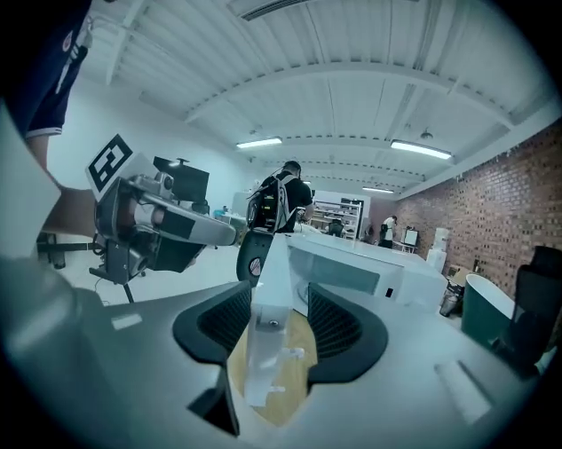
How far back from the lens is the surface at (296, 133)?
In camera coordinates, the surface at (296, 133) has a depth of 2745 mm.
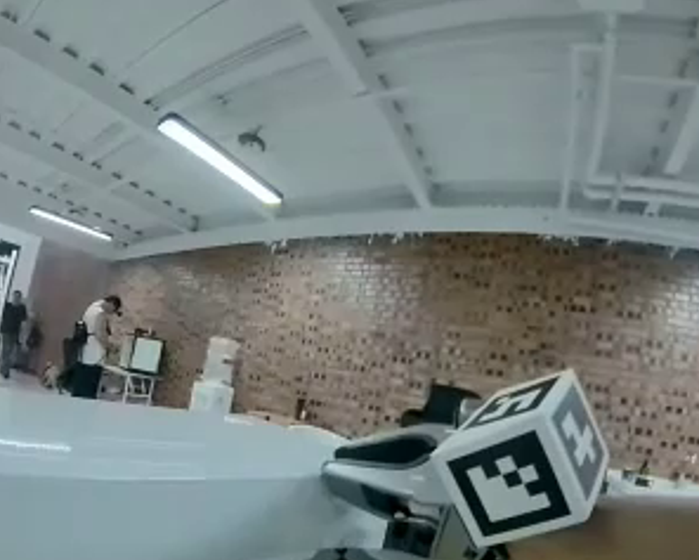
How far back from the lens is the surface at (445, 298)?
In camera coordinates, the surface at (445, 298) has a depth of 2868 mm.
